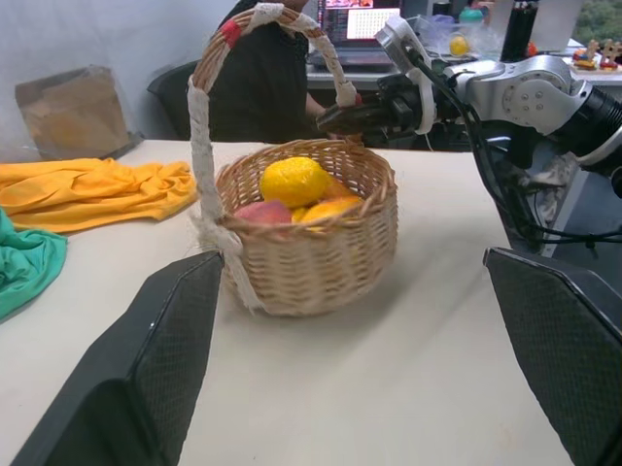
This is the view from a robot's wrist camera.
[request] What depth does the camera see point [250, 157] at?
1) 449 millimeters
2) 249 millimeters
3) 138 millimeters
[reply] 1) 449 millimeters
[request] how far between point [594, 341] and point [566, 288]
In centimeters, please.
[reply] 1.1 centimeters
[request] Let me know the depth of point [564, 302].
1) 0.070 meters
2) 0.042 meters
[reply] 1) 0.070 meters
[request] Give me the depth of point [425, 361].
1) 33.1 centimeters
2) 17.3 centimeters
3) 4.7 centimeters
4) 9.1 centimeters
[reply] 1) 33.1 centimeters
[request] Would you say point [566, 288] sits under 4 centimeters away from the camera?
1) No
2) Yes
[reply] 1) No
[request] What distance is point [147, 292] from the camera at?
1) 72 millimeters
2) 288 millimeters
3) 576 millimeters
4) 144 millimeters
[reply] 1) 72 millimeters
